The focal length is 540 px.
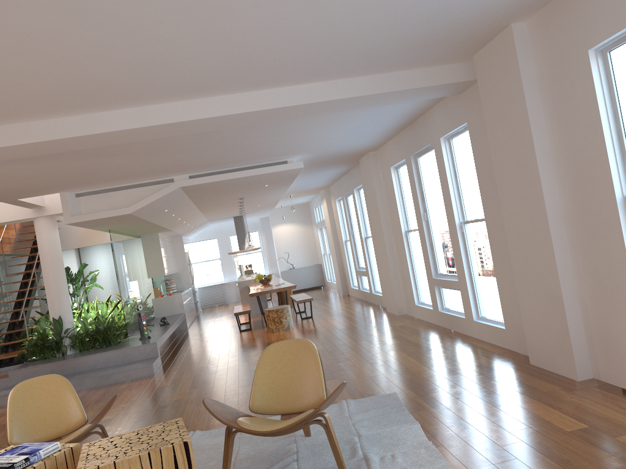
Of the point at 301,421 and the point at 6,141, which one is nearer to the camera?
the point at 301,421

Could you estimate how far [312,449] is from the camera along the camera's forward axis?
373 cm

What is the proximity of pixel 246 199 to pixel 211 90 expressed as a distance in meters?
6.67

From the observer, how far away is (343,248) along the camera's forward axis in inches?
515

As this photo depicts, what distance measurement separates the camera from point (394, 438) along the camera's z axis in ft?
12.0

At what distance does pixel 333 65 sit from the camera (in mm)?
4407

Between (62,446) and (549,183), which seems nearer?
(62,446)

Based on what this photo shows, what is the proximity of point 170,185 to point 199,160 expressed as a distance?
0.93m

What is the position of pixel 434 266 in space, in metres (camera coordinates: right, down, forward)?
(1.63, 0.43, 7.28)

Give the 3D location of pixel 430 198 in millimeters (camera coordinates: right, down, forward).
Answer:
(1529, -475, 7079)

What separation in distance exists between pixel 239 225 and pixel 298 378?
11462 mm

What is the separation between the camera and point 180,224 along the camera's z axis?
12119 millimetres

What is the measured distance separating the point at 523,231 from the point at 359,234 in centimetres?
659

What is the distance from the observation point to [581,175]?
3.87 meters

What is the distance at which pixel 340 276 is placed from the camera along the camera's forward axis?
13.5m

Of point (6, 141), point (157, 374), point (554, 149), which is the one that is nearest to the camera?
point (554, 149)

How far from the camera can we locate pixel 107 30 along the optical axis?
308 cm

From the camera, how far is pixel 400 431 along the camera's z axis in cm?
375

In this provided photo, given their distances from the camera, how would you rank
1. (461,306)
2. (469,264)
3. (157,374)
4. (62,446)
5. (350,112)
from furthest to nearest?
(157,374) → (461,306) → (469,264) → (350,112) → (62,446)

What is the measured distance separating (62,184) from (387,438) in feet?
17.3

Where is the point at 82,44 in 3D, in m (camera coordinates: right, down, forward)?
(-1.36, -1.13, 3.20)

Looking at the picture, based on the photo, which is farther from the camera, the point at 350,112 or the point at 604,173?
the point at 350,112

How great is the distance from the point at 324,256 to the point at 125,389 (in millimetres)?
10058
